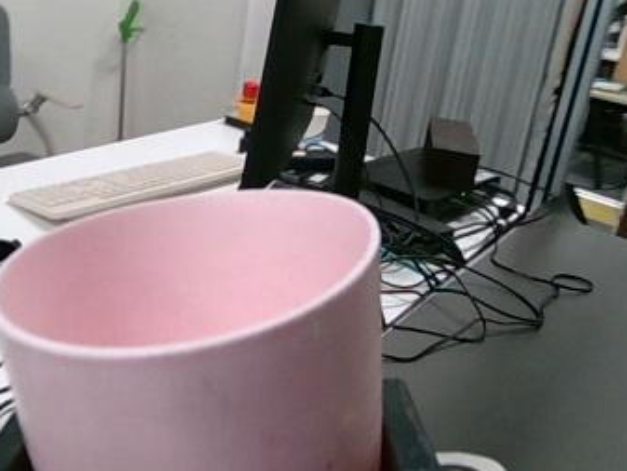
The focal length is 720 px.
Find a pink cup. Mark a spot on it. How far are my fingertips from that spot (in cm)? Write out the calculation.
Where the fingertips would meet: at (223, 442), depth ≈ 16.4 cm
Pink cup: at (170, 376), depth ≈ 9.4 cm
Forward = object depth − fingertip depth = 9.4 − 16.4 = -7.0 cm
Right of the fingertips ≈ -0.3 cm
Down from the fingertips ≈ -3.5 cm
Distance = √(forward² + right² + down²) = √((-7.0)² + (-0.3)² + (-3.5)²) = 7.8 cm
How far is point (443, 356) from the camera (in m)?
0.83
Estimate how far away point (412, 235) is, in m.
1.06
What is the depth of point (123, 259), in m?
0.15
